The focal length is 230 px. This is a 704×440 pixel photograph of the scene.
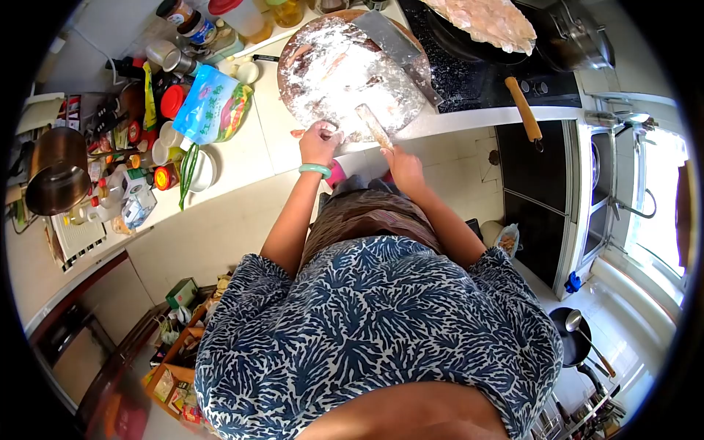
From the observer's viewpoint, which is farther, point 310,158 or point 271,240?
point 310,158

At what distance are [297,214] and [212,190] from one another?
1.230ft

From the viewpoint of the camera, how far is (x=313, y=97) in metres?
0.469

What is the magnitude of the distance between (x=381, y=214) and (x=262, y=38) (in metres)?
0.571

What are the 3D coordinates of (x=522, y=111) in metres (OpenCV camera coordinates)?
(0.356, -0.217, 0.321)

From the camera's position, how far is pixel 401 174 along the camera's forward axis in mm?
461

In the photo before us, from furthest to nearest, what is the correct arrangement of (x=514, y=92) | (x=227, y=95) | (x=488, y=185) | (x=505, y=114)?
1. (x=488, y=185)
2. (x=505, y=114)
3. (x=227, y=95)
4. (x=514, y=92)

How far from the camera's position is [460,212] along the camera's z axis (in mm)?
1495

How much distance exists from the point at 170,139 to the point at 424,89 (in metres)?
0.622

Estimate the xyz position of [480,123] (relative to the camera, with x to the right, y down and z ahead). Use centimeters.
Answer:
(37.3, -26.6, 52.1)

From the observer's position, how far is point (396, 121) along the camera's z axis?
1.594 feet

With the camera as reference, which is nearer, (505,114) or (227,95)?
(227,95)

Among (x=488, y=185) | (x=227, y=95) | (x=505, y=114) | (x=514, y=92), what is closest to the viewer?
(x=514, y=92)

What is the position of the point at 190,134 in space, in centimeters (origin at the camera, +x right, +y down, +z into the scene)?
(-34.0, -17.8, 37.1)

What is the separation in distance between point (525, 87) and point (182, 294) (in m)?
2.326

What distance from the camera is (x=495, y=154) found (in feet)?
4.443

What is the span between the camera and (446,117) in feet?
1.722

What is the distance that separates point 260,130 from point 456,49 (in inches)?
22.61

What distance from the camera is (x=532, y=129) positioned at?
1.024 ft

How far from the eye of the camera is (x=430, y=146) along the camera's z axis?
1.361m

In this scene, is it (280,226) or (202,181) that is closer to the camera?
(280,226)

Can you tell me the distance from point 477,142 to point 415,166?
1.224 metres

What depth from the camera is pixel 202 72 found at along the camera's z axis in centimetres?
29.3
